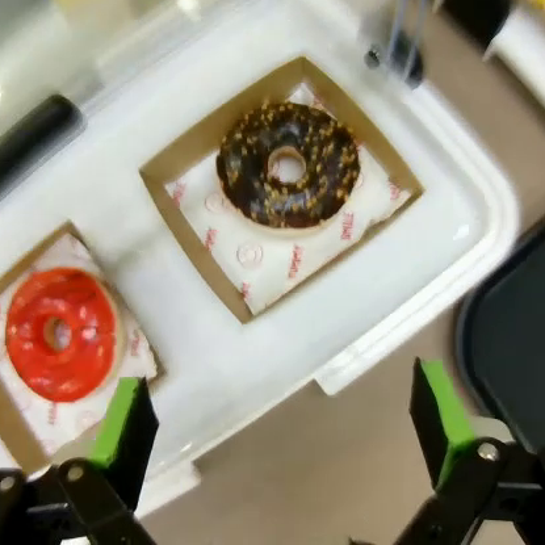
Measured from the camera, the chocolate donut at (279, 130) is 302 mm away.
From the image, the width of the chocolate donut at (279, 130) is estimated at 92 mm.
